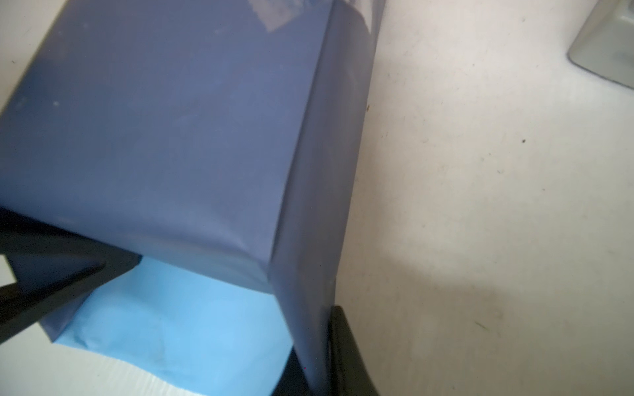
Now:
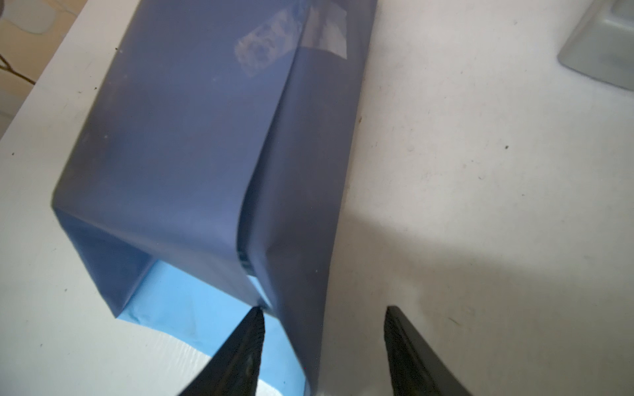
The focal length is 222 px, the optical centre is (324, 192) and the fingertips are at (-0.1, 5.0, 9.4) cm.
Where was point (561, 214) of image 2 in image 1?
[582, 209]
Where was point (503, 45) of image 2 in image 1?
[513, 40]
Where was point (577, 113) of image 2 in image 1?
[589, 109]
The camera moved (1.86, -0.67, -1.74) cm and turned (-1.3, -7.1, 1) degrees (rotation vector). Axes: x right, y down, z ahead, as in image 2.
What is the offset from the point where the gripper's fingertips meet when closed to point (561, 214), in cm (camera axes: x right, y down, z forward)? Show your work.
In image 1: (582, 209)
Lens distortion: small
With the camera's turn undone = (582, 209) rotated by (1.3, 7.1, -1) degrees = (658, 201)
Parallax in x = 658 - 561 = 97 px
Pixels from centre = 658 - 324 = 334 px
Depth = (focal length * move right - pixels from centre * move ahead) / parallax = (222 * 1.86 - 334 * (-1.74)) / 97 = (412.92 - (-581.16)) / 97 = 994.08 / 97 = 10.2 cm
Right of the camera = (x - centre x) * depth / focal length = (561 - 324) * 10.2 / 222 = 10.9 cm
Down from the camera = (y - centre y) * depth / focal length = (214 - 192) * 10.2 / 222 = 1.0 cm
From the fingertips = (right, down, depth) - fingertips = (10.9, 1.0, 10.2) - (-0.1, 5.0, 9.4) = (11.0, -4.0, 0.8) cm
Between the fingers? no
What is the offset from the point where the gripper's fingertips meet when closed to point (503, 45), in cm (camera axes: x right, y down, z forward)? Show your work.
In image 1: (513, 40)
Lens distortion: small
With the camera's turn undone = (513, 40) rotated by (1.3, 7.1, -1) degrees = (567, 8)
Parallax in x = 567 - 503 = 64 px
Pixels from centre = 567 - 324 = 243 px
Depth = (focal length * move right - pixels from centre * move ahead) / parallax = (222 * 1.86 - 243 * (-1.74)) / 64 = (412.92 - (-422.82)) / 64 = 835.74 / 64 = 13.1 cm
Right of the camera ~ 10.6 cm
Down from the camera ~ -8.2 cm
From the fingertips = (right, down, depth) - fingertips = (10.6, -8.2, 13.1) - (-0.1, 5.0, 9.4) = (10.7, -13.2, 3.7) cm
Between the fingers? no
